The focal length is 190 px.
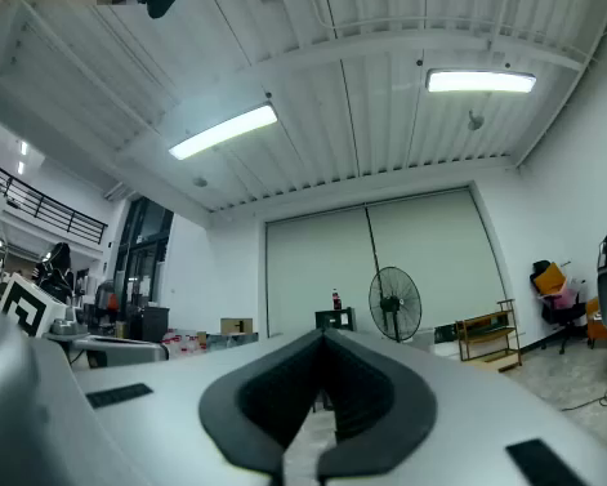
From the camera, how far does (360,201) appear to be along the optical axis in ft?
9.578

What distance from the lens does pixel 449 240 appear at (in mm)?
2359

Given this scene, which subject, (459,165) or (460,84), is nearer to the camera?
(460,84)

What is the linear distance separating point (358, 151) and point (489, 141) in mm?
2017

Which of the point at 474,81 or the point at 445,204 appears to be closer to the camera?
the point at 474,81

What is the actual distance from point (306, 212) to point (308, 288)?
48.38 inches

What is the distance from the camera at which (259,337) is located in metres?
2.697

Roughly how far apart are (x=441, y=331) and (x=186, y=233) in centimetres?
490.2

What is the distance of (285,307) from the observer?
115.07 inches

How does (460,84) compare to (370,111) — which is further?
(370,111)

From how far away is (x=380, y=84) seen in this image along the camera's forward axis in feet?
4.698

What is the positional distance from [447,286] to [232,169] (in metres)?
3.401

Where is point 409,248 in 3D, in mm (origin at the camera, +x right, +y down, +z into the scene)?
(1516, 81, 2549)

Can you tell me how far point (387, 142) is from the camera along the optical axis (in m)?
2.155

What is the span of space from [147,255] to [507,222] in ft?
25.505

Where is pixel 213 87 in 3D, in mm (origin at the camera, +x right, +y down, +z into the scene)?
(-865, -1409, 1429)

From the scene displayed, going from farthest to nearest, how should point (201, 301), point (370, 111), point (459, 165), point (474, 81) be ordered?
point (201, 301)
point (459, 165)
point (370, 111)
point (474, 81)

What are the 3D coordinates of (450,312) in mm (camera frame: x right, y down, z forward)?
(1930, 954, 2089)

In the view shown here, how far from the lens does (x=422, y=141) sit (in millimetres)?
2079

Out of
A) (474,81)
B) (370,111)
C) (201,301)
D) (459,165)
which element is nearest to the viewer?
(474,81)

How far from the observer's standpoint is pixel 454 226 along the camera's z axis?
7.812 ft

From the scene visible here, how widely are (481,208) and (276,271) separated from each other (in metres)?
3.395

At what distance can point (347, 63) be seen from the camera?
1.277m
